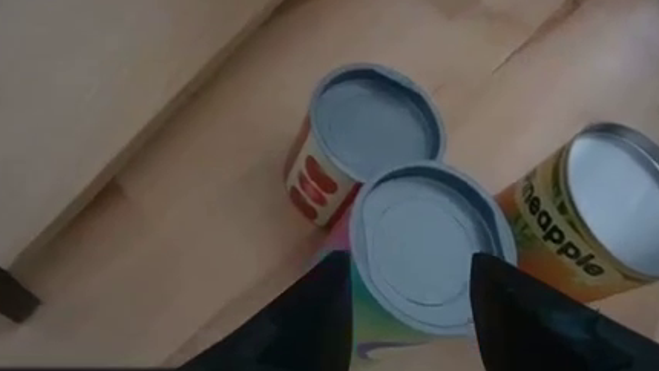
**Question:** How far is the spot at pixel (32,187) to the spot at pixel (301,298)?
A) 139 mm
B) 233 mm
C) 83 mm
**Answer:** A)

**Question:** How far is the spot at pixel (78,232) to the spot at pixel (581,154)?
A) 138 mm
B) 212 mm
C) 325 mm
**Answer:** B)

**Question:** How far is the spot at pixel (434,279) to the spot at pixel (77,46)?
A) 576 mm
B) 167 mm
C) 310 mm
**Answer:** B)

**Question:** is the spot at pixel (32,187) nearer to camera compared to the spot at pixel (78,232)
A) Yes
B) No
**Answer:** A)

